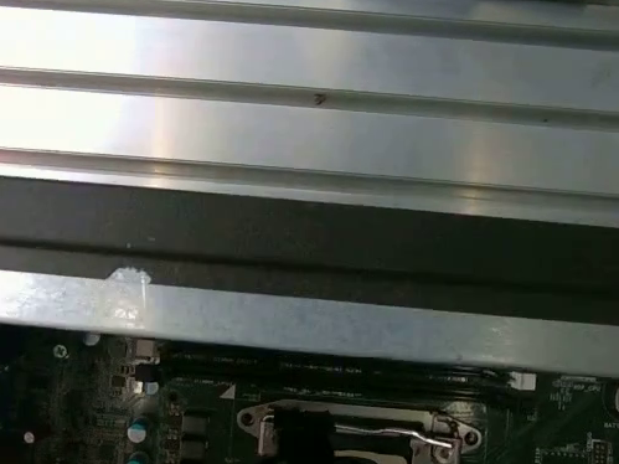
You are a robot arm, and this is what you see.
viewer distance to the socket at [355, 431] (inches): 8.1
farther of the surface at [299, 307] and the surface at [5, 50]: surface at [5, 50]
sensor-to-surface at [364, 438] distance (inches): 8.1
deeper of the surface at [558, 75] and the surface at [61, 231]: surface at [558, 75]
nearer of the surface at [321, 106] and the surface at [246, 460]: surface at [246, 460]
